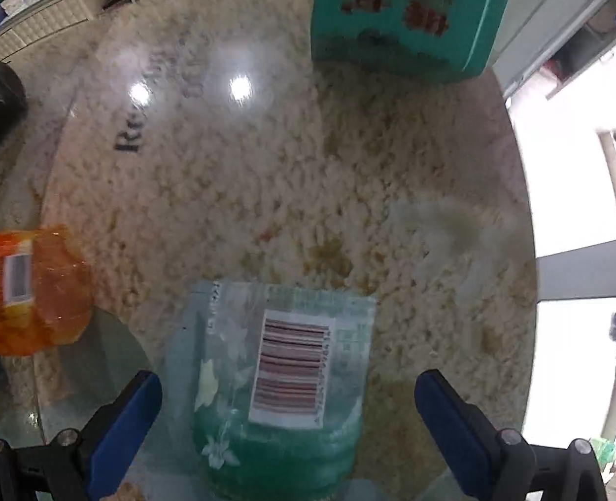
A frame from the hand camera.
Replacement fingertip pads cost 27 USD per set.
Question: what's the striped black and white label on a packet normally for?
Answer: scanning to identify the product

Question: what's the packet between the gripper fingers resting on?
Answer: a speckled stone-look surface

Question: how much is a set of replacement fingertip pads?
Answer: A set of replacement fingertip pads costs 27 USD.

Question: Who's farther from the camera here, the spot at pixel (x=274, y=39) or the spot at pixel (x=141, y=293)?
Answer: the spot at pixel (x=274, y=39)

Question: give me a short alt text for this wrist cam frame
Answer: Gripper above packets on a speckled tabletop

